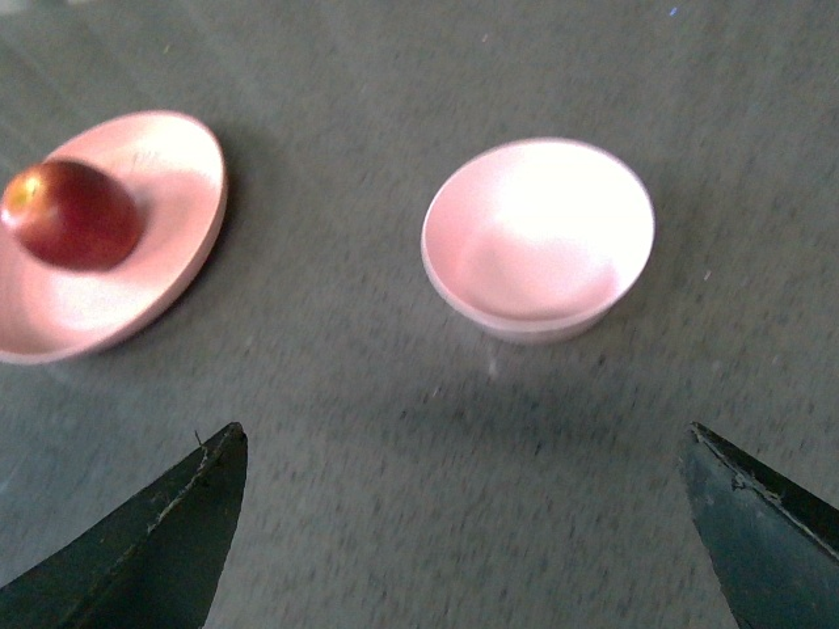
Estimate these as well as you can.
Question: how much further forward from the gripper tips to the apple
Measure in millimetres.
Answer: 256 millimetres forward.

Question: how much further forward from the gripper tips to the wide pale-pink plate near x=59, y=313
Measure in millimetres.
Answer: 250 millimetres forward.

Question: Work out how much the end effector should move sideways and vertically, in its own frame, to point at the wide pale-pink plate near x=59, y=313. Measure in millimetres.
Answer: 270 millimetres left, 113 millimetres down.

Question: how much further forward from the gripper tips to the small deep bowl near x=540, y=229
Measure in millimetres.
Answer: 226 millimetres forward.

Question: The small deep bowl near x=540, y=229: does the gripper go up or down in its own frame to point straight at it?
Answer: Down.

